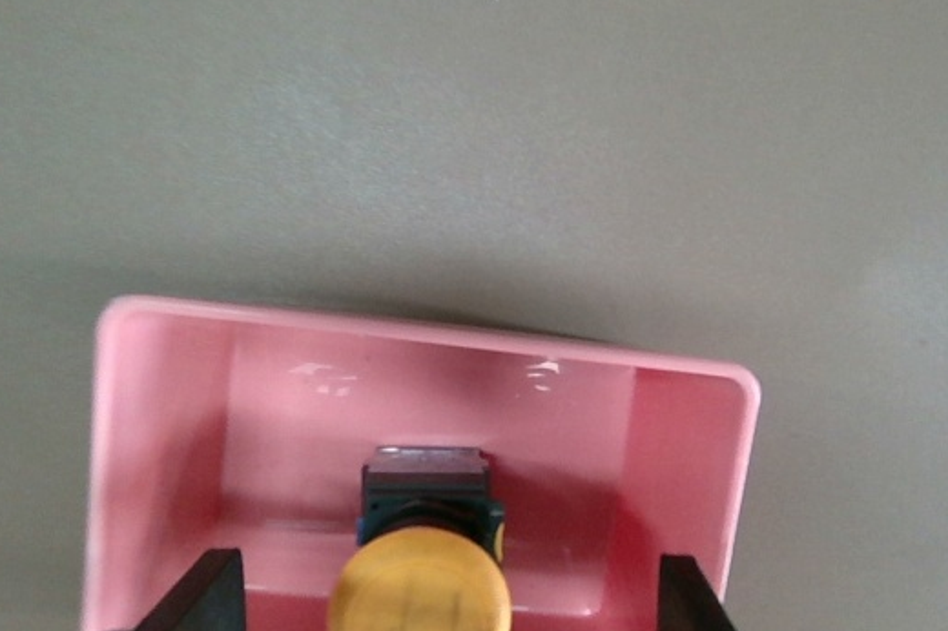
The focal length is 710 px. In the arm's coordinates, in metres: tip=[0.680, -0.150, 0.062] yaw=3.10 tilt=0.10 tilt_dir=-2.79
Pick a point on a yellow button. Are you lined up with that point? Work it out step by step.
Yellow button: at (418, 617)
Going straight down, the gripper lands at: (457, 571)
Gap right in the image: about -0.008 m
Gap up in the image: about -0.003 m
Image right, in the arm's axes = (cos(yaw), sin(yaw)) = (cos(3.10), sin(3.10)) = (-0.999, 0.042)
Image up, in the arm's axes = (-sin(yaw), cos(yaw)) = (-0.042, -0.999)
Move = gap right * image right + gap up * image up = -0.008 * (-0.999, 0.042) + (-0.003) * (-0.042, -0.999) = (0.008, 0.003) m
Goal = tip + move = (0.680, -0.150) + (0.008, 0.003) = (0.688, -0.147) m
Length of the move = sqrt(0.008^2 + 0.003^2) = 0.009 m
Lined up (within 0.02 m)? 0.009 < 0.02, so yes
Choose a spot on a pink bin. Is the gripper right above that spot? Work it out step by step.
Pink bin: at (281, 402)
Going straight down, the gripper lands at: (457, 571)
Gap right in the image: about -0.052 m
Gap up in the image: about 0.029 m
Image right, in the arm's axes = (cos(yaw), sin(yaw)) = (cos(3.10), sin(3.10)) = (-0.999, 0.042)
Image up, in the arm's axes = (-sin(yaw), cos(yaw)) = (-0.042, -0.999)
Move = gap right * image right + gap up * image up = -0.052 * (-0.999, 0.042) + 0.029 * (-0.042, -0.999) = (0.051, -0.031) m
Goal = tip + move = (0.680, -0.150) + (0.051, -0.031) = (0.731, -0.181) m
Length of the move = sqrt(0.051^2 + (-0.031)^2) = 0.060 m
Lined up (within 0.02 m)? 0.060 >= 0.02, so no
